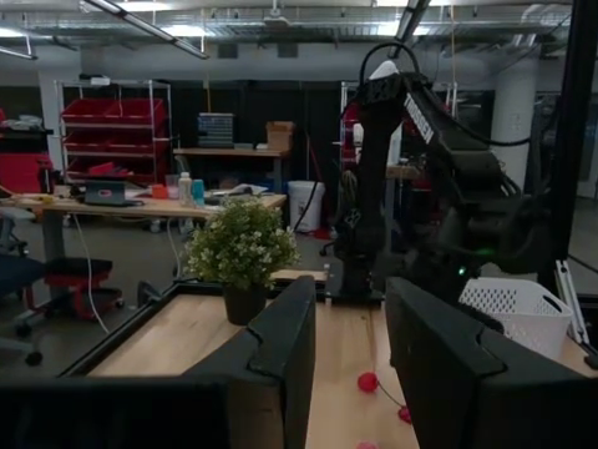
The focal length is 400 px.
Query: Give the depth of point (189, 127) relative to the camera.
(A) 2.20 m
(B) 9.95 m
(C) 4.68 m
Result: C
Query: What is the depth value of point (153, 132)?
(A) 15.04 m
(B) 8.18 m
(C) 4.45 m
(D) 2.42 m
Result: C
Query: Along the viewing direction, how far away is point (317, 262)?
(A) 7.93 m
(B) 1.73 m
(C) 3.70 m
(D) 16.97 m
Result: C
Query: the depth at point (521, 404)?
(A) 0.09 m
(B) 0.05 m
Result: B
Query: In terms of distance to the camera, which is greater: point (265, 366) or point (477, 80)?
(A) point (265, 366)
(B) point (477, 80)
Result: B
